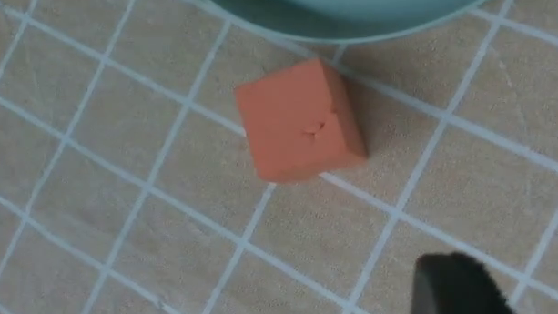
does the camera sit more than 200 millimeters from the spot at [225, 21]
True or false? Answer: true
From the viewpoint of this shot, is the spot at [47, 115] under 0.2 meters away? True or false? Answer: false
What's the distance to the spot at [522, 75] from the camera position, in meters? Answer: 0.305 meters
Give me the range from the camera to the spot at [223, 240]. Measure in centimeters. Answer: 33.3 centimeters
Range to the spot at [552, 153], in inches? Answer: 11.8 inches
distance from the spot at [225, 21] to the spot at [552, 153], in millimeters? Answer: 135 millimeters
